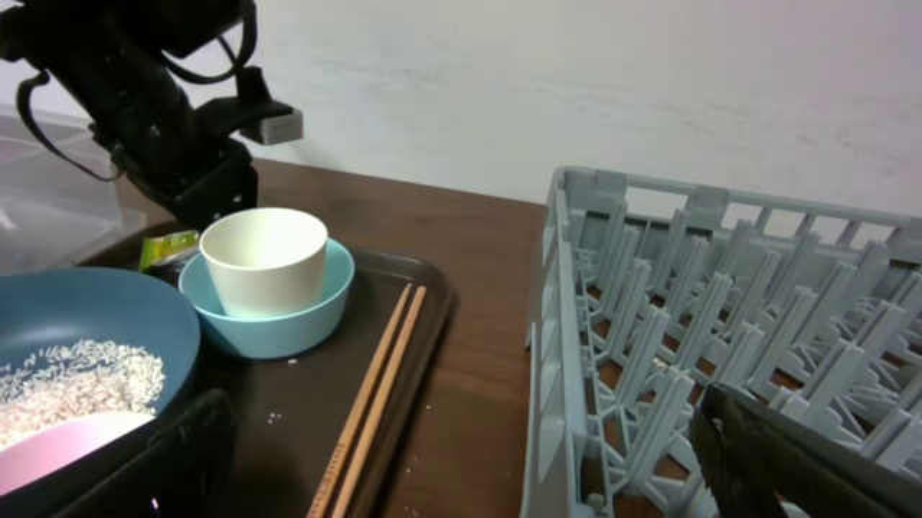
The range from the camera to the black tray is three hundred five millimetres.
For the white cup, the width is sixty-nine millimetres.
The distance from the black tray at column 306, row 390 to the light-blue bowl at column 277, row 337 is forty millimetres.
